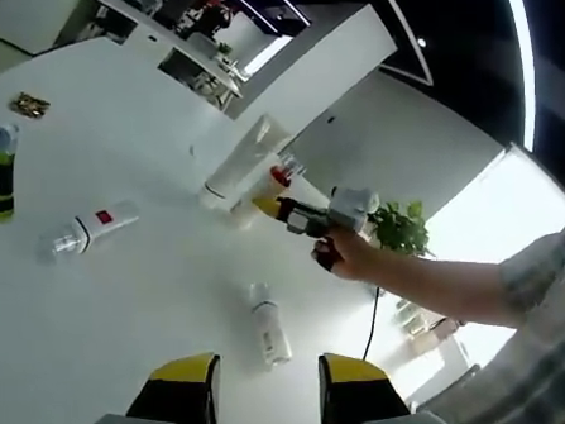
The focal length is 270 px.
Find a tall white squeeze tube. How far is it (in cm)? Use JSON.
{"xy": [267, 134], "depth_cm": 38.7}
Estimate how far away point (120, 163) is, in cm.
34.0
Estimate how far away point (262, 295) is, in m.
0.364
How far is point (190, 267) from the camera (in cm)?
32.2
